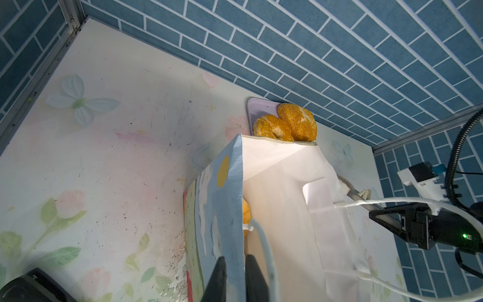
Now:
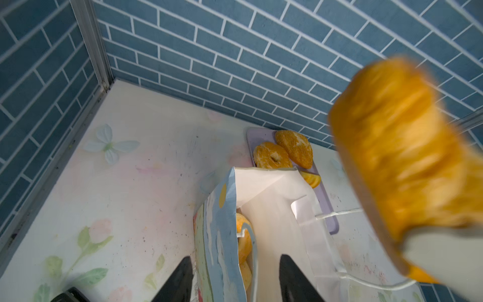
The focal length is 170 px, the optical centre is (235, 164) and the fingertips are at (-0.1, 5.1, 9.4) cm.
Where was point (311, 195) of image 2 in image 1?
[330, 178]
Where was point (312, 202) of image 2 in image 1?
[332, 186]
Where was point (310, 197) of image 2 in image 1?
[329, 180]
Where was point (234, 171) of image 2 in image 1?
[241, 140]
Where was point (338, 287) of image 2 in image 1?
[356, 287]
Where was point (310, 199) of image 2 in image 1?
[329, 182]
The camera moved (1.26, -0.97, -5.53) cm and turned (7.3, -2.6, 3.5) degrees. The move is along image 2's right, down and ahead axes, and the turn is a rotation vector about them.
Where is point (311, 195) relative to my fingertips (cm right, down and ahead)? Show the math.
Same point in image 1: (330, 178)
Lens distortion: small
Corrected for the turn = (330, 178) rotated by (-7.3, 2.6, -3.5) degrees = (344, 194)
Shift in x = 344 − 311 = 33 px
Pixels from centre = 344 − 235 = 109 px
Depth = (focal length × move right − pixels from centre × move ahead) / shift = (170 × 1.26 − 109 × (-5.53)) / 33 = (214.2 − (-602.77)) / 33 = 816.97 / 33 = 24.8 cm
Right of the camera ≈ 11.0 cm
Down from the camera ≈ 4.2 cm
From the fingertips = (right, down, depth) − fingertips = (11.0, 4.2, 24.8) − (-0.1, 5.1, 9.4) = (11.1, -0.9, 15.4) cm
Between the fingers? no
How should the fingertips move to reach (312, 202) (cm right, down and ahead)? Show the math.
Same point in image 1: (332, 186)
Lens distortion: small
Corrected for the turn = (332, 186) rotated by (-7.3, 2.6, -3.5) degrees = (347, 203)
Shift in x = 347 − 312 = 35 px
Pixels from centre = 347 − 235 = 112 px
Depth = (focal length × move right − pixels from centre × move ahead) / shift = (170 × 1.26 − 112 × (-5.53)) / 35 = (214.2 − (-619.36)) / 35 = 833.56 / 35 = 23.8 cm
Right of the camera ≈ 10.8 cm
Down from the camera ≈ 5.0 cm
From the fingertips = (right, down, depth) − fingertips = (10.8, 5.0, 23.8) − (-0.1, 5.1, 9.4) = (10.9, -0.1, 14.4) cm
Between the fingers? no
